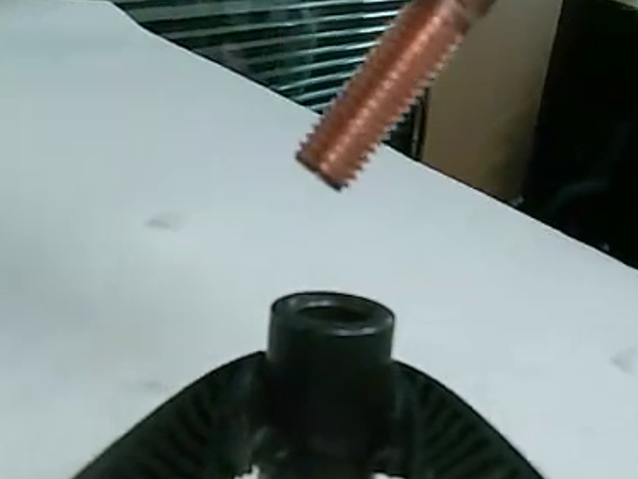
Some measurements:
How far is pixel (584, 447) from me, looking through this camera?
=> 318 millimeters from the camera.
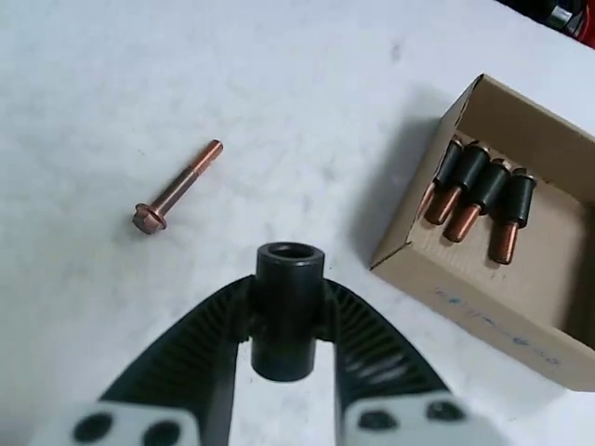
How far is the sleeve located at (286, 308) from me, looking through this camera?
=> 121 millimeters from the camera.
